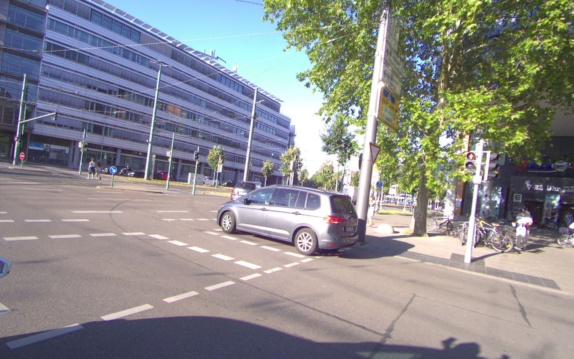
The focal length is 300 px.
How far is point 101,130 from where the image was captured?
51.3 metres

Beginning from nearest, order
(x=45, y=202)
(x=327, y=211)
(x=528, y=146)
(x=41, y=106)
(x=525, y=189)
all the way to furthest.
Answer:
(x=327, y=211) < (x=45, y=202) < (x=528, y=146) < (x=525, y=189) < (x=41, y=106)

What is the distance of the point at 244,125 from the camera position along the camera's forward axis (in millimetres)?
74558

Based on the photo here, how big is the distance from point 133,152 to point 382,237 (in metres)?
52.8

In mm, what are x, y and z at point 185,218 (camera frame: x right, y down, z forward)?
(-3818, 1099, 10964)

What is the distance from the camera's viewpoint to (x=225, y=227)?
891 centimetres

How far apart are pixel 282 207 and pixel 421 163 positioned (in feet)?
25.3

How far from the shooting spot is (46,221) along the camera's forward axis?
23.8 feet

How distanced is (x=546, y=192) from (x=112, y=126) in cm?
5891

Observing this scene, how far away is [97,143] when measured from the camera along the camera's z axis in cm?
4747

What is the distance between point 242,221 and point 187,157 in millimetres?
56448

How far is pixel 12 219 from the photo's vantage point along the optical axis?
6927 mm

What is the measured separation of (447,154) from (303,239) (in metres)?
7.22

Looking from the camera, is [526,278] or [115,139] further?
[115,139]

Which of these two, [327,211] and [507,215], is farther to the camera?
[507,215]

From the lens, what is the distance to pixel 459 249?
10850 mm

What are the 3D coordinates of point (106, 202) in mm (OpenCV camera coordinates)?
(-7444, 602, 12058)

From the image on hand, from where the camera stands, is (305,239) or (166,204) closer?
(305,239)

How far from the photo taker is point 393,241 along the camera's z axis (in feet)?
36.6

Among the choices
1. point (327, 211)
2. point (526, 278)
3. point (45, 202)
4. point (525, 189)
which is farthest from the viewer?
point (525, 189)

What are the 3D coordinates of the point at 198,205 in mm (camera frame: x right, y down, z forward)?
(-4881, 969, 16109)

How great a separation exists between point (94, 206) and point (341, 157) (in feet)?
58.4

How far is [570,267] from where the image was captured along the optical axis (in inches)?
383
